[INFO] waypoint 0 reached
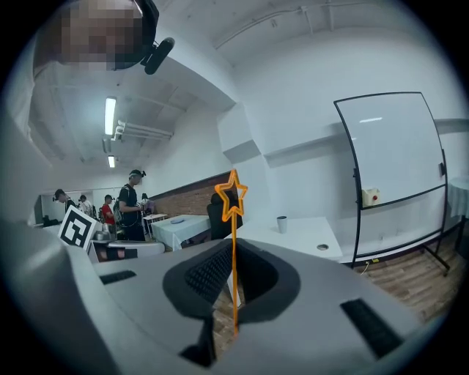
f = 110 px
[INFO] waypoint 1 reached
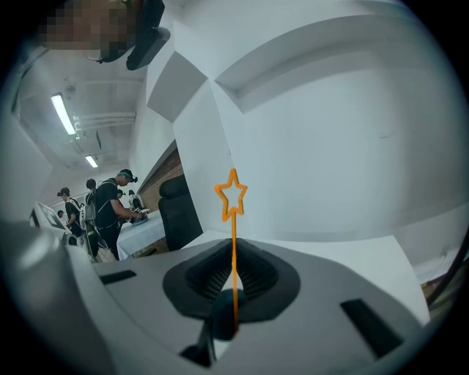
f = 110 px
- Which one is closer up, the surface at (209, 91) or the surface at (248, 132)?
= surface at (209, 91)
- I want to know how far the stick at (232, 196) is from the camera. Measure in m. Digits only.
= 0.44
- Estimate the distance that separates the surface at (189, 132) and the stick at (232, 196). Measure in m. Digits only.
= 0.39
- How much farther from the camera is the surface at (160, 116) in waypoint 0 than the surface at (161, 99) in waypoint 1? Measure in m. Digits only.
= 1.61
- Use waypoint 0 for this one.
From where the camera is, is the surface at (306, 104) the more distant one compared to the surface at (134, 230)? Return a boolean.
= false
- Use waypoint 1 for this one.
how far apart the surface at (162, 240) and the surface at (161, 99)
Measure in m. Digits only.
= 1.26
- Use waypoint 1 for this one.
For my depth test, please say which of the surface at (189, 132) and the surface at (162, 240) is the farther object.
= surface at (162, 240)
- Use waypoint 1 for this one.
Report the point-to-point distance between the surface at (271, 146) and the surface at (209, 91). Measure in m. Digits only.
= 0.36
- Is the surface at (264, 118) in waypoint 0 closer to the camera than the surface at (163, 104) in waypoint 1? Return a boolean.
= false
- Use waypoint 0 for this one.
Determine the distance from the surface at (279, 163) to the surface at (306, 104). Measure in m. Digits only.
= 0.71
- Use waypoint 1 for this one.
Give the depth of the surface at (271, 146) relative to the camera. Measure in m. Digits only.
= 0.47
